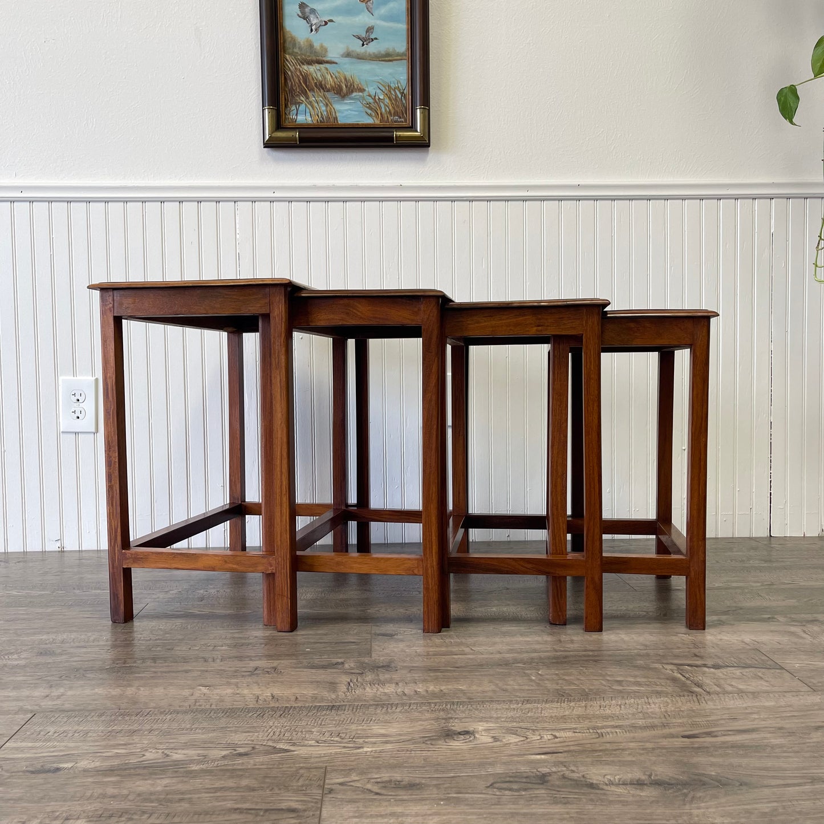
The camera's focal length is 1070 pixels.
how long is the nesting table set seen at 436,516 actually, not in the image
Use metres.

0.97 meters

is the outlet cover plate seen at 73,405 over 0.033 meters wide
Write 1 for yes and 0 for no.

1

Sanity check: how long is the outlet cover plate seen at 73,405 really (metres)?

0.11 meters

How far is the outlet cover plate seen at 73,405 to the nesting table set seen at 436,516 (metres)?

0.97 meters

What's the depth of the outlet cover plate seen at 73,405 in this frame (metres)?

2.27 meters

